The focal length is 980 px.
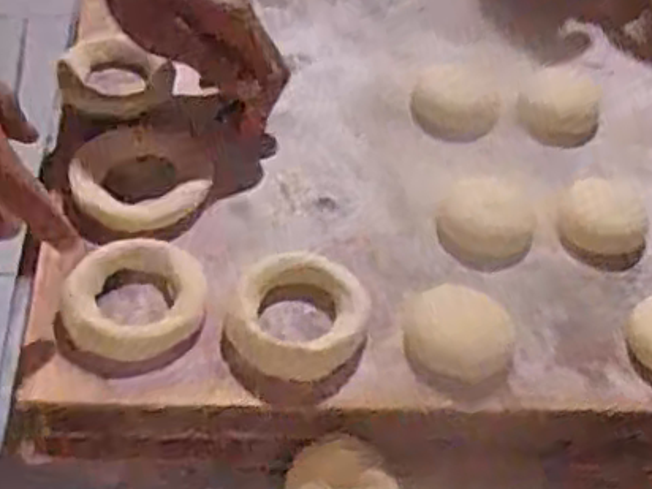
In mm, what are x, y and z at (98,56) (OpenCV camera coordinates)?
(-148, -123, 637)

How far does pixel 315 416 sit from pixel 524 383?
11.1 centimetres

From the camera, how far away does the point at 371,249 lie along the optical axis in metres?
0.557

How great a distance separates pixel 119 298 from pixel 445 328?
0.174 meters

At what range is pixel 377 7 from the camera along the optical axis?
73.1 centimetres

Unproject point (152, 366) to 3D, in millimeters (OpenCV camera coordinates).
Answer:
(-88, 62, 491)

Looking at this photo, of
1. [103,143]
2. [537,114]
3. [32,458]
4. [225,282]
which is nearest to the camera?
[32,458]

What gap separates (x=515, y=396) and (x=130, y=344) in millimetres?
200

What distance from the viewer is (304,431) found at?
0.493m

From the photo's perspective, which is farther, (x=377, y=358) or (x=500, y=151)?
(x=500, y=151)

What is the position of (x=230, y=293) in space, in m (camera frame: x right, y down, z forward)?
(-0.051, 0.026, 0.521)

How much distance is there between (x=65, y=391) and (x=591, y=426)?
0.270m

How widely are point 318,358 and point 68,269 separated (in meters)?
0.137

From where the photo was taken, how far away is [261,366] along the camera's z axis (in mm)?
497

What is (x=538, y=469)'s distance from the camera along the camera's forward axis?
0.508m

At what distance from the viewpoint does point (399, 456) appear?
0.501 meters

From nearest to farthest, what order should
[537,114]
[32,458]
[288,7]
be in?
[32,458], [537,114], [288,7]

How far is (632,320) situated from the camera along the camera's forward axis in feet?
1.775

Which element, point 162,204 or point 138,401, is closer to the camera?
point 138,401

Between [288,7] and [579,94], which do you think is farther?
[288,7]

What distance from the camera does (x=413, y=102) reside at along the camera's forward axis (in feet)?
2.138

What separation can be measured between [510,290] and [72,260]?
0.240 meters

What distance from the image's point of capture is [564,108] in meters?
0.647
